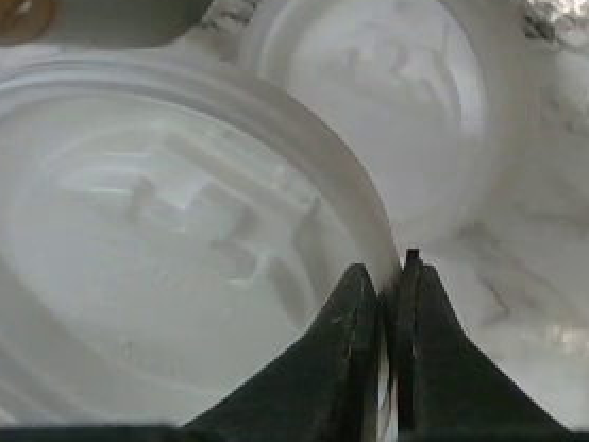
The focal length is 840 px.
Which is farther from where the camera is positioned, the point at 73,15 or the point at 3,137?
the point at 73,15

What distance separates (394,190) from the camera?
0.27 m

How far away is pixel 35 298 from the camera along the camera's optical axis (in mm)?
171

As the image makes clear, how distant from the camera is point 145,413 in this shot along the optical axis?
7.05 inches

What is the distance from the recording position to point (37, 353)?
0.571ft

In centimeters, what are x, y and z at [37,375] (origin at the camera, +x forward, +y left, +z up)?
(17.5, 5.0, -3.0)

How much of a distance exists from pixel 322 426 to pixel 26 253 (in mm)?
99

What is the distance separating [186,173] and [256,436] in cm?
7.1

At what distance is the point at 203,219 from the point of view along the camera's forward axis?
14.8 centimetres

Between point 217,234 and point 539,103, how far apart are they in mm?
161

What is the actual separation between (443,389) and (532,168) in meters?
0.20

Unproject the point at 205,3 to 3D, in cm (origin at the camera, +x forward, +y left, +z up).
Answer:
(33.5, 3.5, 8.6)

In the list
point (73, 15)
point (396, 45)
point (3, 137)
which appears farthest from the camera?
point (73, 15)

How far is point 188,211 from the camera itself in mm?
148

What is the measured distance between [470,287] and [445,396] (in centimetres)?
21.2

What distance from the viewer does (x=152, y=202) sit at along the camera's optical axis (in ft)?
0.49

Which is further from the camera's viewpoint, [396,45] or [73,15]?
[73,15]

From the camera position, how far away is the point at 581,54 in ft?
0.86

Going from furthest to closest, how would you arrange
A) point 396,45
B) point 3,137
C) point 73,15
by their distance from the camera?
1. point 73,15
2. point 396,45
3. point 3,137

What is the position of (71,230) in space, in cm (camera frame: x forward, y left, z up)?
(15.8, 3.9, -0.2)

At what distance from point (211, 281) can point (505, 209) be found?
155mm

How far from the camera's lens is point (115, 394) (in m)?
0.18
